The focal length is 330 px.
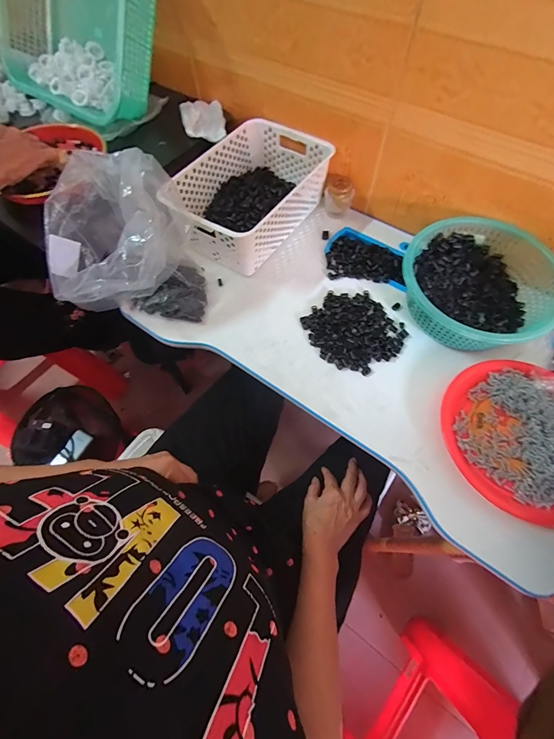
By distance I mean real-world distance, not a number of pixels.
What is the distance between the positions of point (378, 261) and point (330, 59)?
354mm

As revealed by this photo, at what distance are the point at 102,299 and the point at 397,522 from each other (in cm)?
95.1

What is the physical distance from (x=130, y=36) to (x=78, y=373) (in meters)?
1.064

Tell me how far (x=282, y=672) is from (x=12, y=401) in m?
1.459

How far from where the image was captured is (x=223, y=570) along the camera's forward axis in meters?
0.249

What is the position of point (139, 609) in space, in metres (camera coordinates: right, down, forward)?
(-0.082, 0.144, 0.196)

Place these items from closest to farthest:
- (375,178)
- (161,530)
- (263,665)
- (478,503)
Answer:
1. (263,665)
2. (161,530)
3. (478,503)
4. (375,178)

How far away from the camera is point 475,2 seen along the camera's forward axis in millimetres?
429

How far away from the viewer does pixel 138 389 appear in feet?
3.951

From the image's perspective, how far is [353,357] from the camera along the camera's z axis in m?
0.538

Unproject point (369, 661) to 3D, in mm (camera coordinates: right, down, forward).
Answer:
(238, 756, 847)

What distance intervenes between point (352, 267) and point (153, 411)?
2.944ft

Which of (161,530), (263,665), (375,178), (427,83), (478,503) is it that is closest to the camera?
(263,665)

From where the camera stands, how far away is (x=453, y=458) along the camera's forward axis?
462 millimetres

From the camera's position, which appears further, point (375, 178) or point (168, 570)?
point (375, 178)

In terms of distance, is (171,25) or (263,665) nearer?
(263,665)

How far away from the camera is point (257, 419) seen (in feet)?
2.175

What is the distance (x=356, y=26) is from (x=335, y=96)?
0.376 ft

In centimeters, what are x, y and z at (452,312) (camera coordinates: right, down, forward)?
(29.7, -9.7, 55.3)

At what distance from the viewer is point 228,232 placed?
0.528m

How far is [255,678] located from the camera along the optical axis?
0.655 feet

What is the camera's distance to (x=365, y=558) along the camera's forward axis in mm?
934

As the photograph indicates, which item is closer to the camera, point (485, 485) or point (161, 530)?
point (161, 530)
